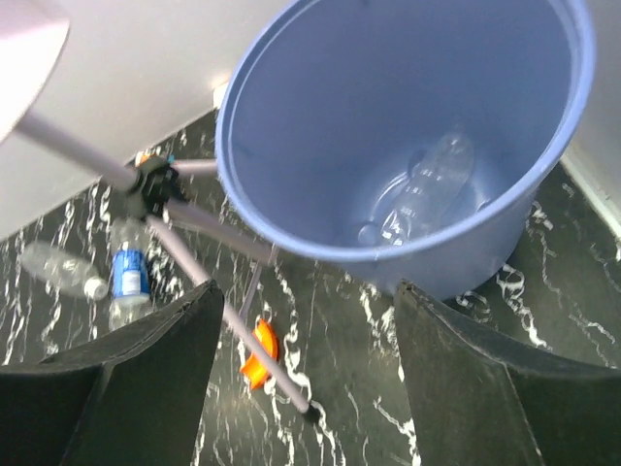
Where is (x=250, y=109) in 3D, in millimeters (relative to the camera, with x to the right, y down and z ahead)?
(-51, -107, 319)

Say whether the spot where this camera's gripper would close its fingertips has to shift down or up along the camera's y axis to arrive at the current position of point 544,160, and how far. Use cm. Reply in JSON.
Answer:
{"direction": "up", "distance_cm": 5.8}

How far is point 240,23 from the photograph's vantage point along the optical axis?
2.027 ft

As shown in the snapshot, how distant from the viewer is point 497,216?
0.19m

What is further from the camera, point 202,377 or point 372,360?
point 372,360

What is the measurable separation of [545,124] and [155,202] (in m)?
0.31

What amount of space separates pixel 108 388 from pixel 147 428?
0.02 metres

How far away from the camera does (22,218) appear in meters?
0.86

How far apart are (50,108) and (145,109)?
15.3cm

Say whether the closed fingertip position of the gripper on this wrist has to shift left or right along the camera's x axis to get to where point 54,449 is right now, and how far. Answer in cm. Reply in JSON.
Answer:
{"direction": "left", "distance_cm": 3.7}

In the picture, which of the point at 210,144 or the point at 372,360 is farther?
the point at 210,144

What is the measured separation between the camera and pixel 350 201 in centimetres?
47.3

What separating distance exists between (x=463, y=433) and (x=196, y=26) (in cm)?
68.2

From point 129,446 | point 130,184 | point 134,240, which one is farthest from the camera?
point 134,240

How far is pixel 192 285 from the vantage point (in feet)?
2.00

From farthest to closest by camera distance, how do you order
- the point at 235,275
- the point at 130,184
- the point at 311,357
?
1. the point at 235,275
2. the point at 311,357
3. the point at 130,184

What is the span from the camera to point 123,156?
78.7 cm

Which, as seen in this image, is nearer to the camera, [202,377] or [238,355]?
[202,377]

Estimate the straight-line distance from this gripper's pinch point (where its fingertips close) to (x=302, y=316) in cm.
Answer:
37.4

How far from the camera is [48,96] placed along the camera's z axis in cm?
63.6

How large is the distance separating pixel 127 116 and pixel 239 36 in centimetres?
25.9

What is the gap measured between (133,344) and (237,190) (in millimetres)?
196

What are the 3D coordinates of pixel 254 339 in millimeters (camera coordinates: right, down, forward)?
(-58, 106, 395)

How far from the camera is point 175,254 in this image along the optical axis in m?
0.34

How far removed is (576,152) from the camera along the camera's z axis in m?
0.43

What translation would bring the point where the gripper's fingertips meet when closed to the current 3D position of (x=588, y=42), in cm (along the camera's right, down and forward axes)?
(14.7, -12.2, 4.8)

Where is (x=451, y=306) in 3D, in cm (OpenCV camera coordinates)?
(16.2, 8.0, 43.8)
